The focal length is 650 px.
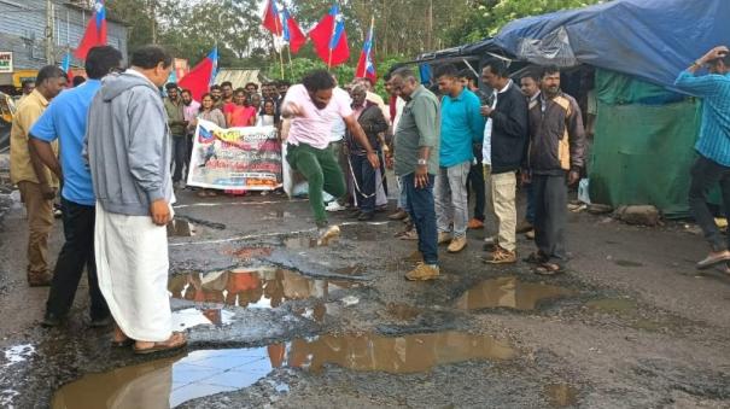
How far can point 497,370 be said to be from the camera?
365 centimetres

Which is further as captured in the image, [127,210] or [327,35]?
[327,35]

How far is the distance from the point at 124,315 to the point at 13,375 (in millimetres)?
640

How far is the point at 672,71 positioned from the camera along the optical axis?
759 centimetres

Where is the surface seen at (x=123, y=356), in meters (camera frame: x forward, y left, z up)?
(3.81, 1.41, -0.89)

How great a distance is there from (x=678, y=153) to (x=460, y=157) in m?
3.14

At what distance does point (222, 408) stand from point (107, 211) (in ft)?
4.48

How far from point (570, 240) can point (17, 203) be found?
7.94 metres

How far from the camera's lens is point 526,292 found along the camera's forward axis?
5.21 m

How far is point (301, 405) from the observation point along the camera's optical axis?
319 cm

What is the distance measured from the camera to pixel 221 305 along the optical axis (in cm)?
482

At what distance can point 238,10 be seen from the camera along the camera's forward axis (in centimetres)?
4725

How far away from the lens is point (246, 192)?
10695mm

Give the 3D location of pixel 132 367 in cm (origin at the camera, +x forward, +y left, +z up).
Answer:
(367, 131, -91)

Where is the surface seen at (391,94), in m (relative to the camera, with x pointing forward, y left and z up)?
(8.45, -0.34, 1.42)

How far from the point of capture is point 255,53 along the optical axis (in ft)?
159

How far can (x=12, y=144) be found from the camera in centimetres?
558

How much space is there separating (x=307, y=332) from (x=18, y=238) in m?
4.78

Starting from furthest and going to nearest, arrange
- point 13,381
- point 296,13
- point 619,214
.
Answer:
point 296,13, point 619,214, point 13,381

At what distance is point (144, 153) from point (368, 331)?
1786 mm

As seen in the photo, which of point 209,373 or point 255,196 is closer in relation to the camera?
point 209,373

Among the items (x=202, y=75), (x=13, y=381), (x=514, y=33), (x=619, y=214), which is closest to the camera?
(x=13, y=381)

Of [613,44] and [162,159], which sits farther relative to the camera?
[613,44]
